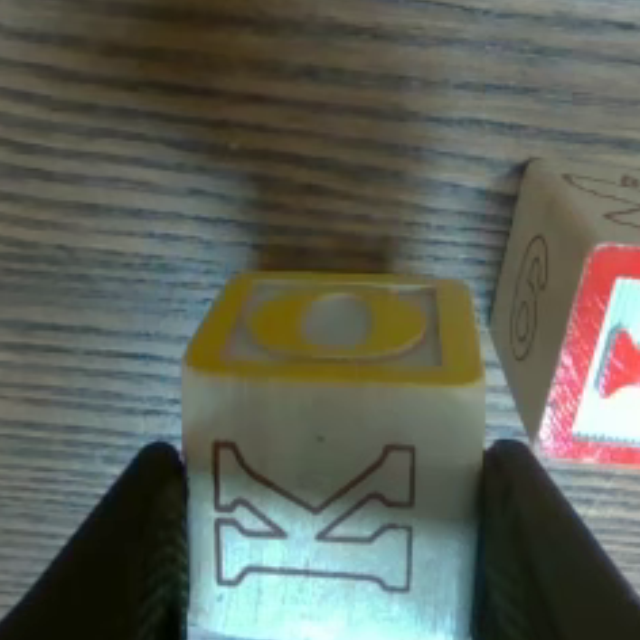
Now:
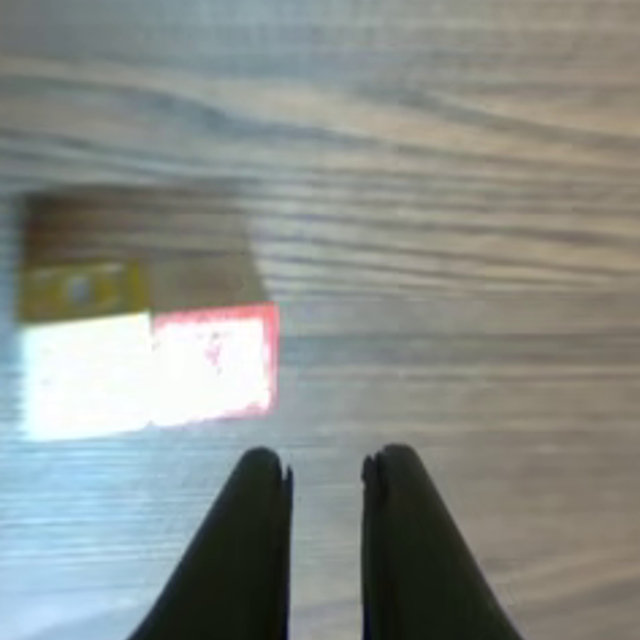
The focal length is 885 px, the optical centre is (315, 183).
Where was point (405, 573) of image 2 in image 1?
on the gripper
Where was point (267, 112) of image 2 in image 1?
out of view
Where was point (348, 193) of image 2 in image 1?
out of view
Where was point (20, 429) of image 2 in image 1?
hidden
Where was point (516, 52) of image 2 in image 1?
out of view
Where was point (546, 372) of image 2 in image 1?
out of view
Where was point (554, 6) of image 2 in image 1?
out of view
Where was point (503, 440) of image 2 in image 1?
out of view
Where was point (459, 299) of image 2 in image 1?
out of view
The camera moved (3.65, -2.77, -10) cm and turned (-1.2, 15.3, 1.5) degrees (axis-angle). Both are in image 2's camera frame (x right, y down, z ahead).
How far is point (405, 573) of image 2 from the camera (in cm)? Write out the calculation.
Same point in image 1: it moves with the camera, so can't triangulate
Depth ≈ 6.7 cm
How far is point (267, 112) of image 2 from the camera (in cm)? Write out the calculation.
Same point in image 1: out of view, so can't triangulate
Depth ≈ 22.5 cm
